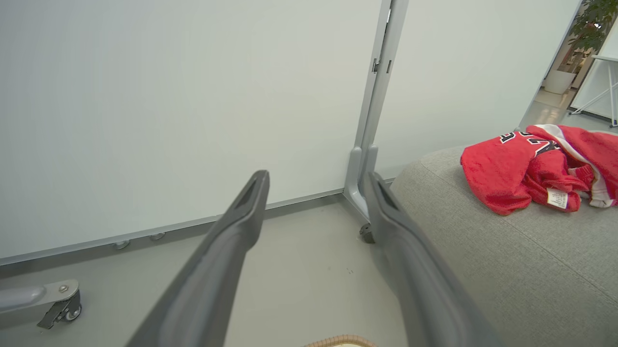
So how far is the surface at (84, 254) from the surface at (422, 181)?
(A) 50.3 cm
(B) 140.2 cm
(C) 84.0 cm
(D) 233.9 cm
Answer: (C) 84.0 cm
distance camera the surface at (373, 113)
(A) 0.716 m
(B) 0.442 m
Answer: (A) 0.716 m
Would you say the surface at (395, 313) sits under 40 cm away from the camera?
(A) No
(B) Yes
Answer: (A) No
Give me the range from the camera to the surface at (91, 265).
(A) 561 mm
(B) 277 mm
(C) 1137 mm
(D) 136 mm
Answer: (A) 561 mm
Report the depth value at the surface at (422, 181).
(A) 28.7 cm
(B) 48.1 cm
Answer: (B) 48.1 cm
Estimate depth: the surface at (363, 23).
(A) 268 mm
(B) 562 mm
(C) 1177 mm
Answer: (B) 562 mm
